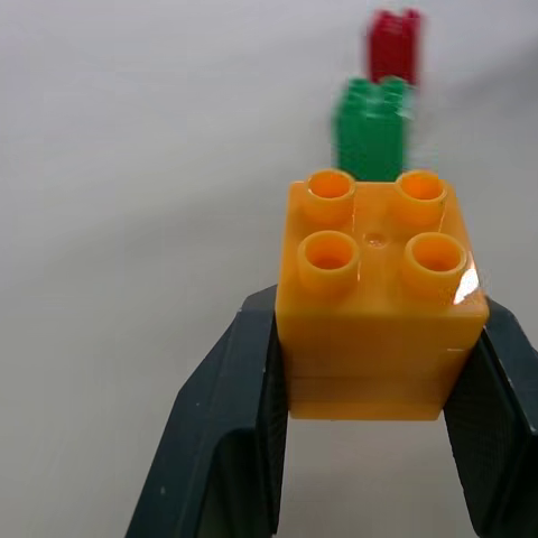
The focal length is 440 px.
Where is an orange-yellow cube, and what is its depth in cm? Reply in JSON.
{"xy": [381, 307], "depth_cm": 6.7}
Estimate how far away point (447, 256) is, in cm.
7.1
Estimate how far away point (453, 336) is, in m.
0.07
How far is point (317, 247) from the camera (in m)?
0.07
